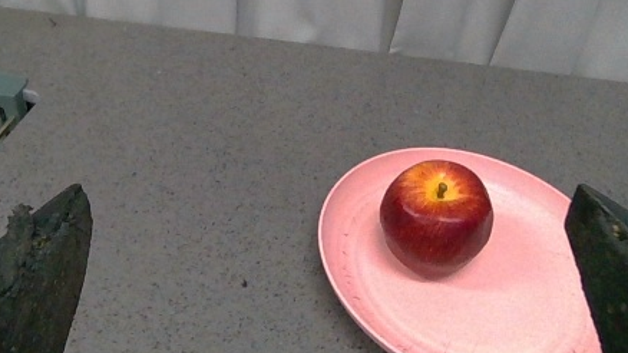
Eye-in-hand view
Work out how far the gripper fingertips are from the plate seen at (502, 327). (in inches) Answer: Looks like 14 inches.
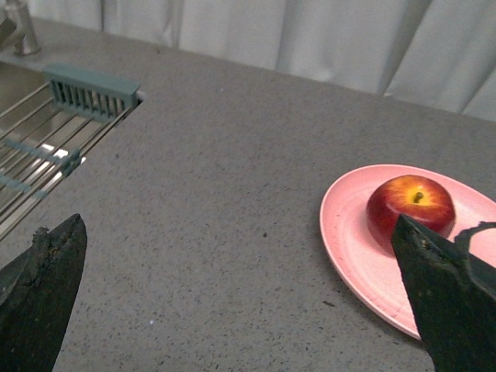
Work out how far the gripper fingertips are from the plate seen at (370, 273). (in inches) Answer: Looks like 13 inches.
